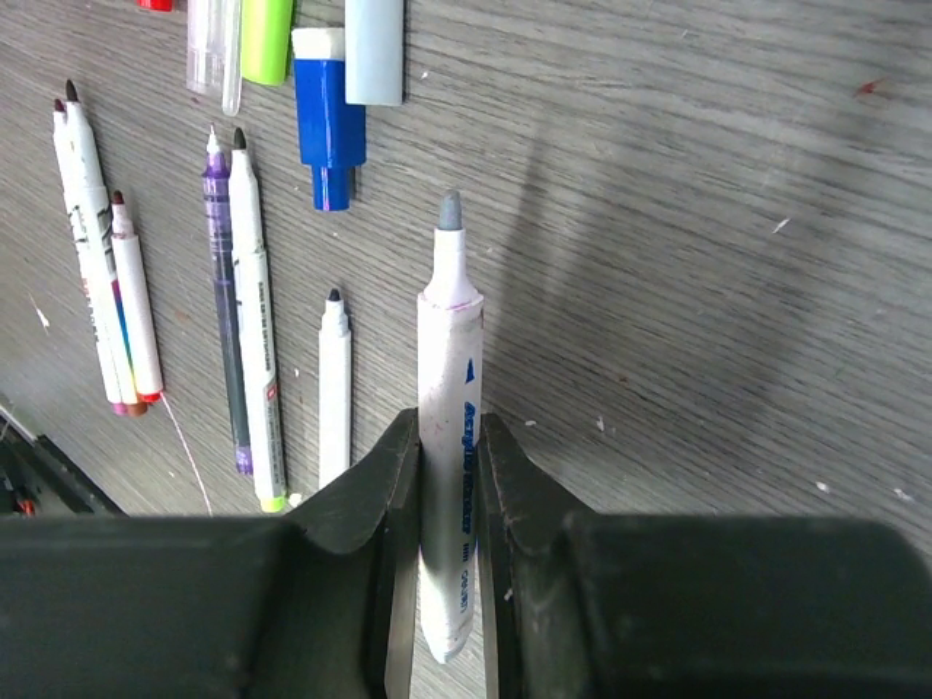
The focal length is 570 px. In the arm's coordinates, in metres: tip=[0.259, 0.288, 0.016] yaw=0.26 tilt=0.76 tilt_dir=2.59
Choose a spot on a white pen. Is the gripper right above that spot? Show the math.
White pen: pixel (452, 302)
Going straight down, the gripper lands at: (463, 415)
Offset right in the picture ≈ 0.020 m
Offset up in the picture ≈ 0.042 m
Picture right, in the arm's axes = (cos(yaw), sin(yaw)) = (cos(0.26), sin(0.26)) = (0.966, 0.257)
Picture up, in the arm's axes = (-sin(yaw), cos(yaw)) = (-0.257, 0.966)
Move = offset right × picture right + offset up × picture up = 0.020 × (0.966, 0.257) + 0.042 × (-0.257, 0.966) = (0.009, 0.046) m
Target = tip + move = (0.259, 0.288) + (0.009, 0.046) = (0.268, 0.334) m
Distance to move = √(0.009² + 0.046²) = 0.047 m
Lined up (within 0.02 m)? 0.047 ≥ 0.02, so no
